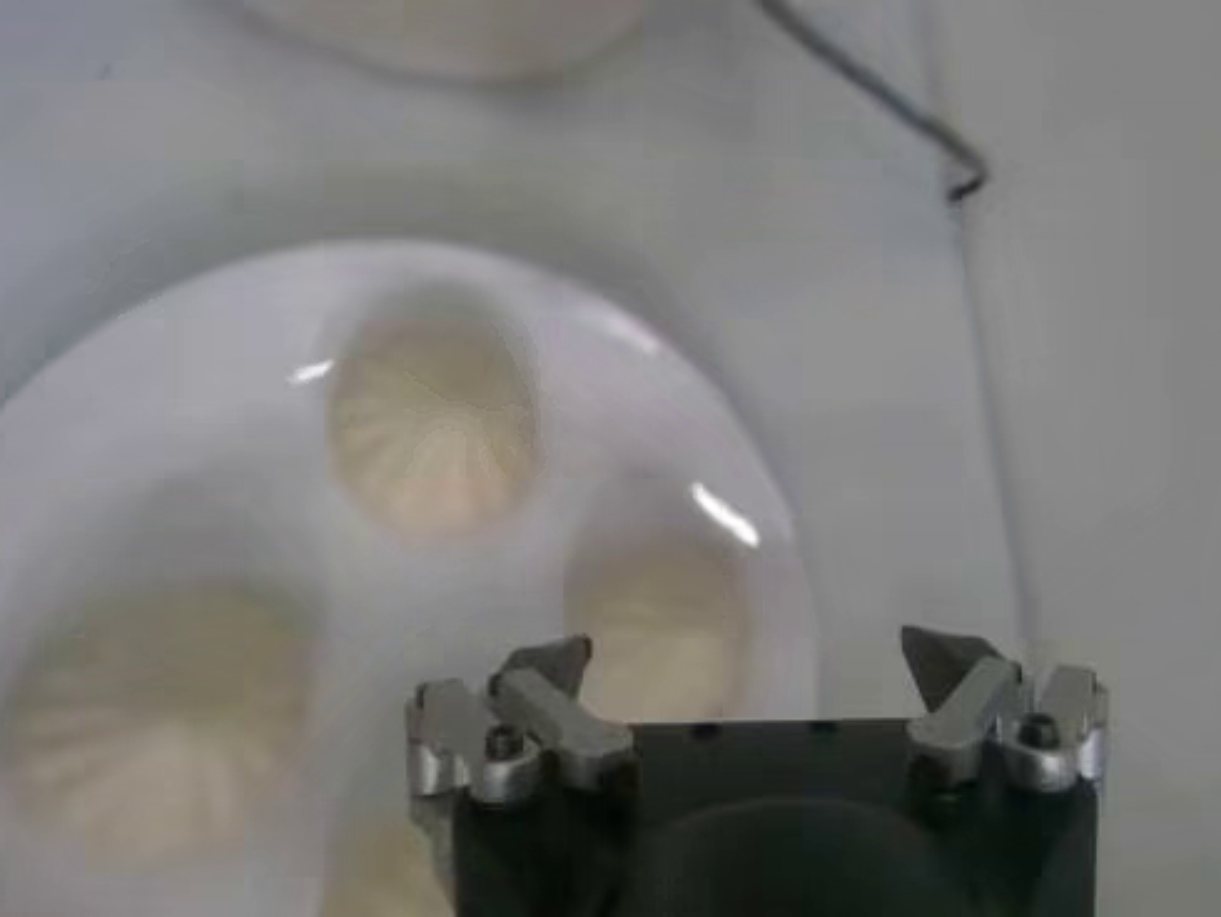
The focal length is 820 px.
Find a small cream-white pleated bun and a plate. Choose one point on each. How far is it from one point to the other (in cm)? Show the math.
Small cream-white pleated bun: pixel (155, 706), depth: about 26.9 cm
Plate: pixel (143, 477), depth: about 27.6 cm
Offset across the image: about 7.6 cm
Depth offset = 27.6 - 26.9 = 0.7 cm
Straight-line distance = sqrt(offset across the image^2 + depth offset^2) = sqrt(7.6^2 + 0.7^2) = 7.6 cm
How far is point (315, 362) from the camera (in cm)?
30.9
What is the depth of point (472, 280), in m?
0.336
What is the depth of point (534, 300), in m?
0.349
